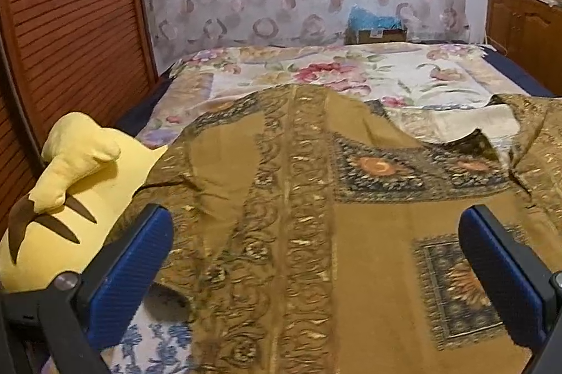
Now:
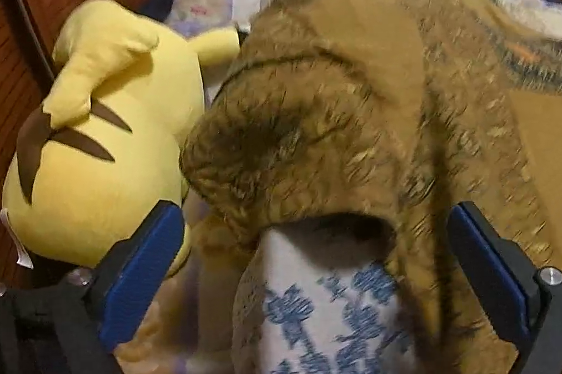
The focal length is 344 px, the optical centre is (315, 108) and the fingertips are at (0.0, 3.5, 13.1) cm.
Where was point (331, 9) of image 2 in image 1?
[206, 143]
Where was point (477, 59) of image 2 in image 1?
[312, 179]
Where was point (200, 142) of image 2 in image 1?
[111, 235]
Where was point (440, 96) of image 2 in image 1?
[249, 215]
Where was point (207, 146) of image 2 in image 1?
[114, 238]
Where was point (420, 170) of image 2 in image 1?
[224, 266]
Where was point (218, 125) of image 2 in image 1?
[120, 225]
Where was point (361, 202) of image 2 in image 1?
[160, 279]
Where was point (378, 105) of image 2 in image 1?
[202, 219]
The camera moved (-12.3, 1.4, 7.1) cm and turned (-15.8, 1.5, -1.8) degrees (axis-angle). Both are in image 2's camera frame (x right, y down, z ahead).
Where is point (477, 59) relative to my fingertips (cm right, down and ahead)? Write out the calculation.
In image 1: (312, 179)
Lens distortion: too large to triangulate
Depth by eye ≈ 21.6 cm
Right of the camera ≈ 11.1 cm
Down from the camera ≈ -3.4 cm
Offset = (right, down, depth) - fingertips = (11.1, -3.4, 21.6) - (0.0, 3.5, 13.1) = (11.1, -6.9, 8.5) cm
Is that point where the fingertips would close? no
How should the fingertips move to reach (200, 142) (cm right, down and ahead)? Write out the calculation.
In image 1: (111, 235)
Lens distortion: too large to triangulate
Depth by eye ≈ 20.1 cm
Right of the camera ≈ -7.1 cm
Down from the camera ≈ 2.0 cm
Offset = (right, down, depth) - fingertips = (-7.1, 2.0, 20.1) - (0.0, 3.5, 13.1) = (-7.1, -1.5, 7.0) cm
Is that point where the fingertips would close? no
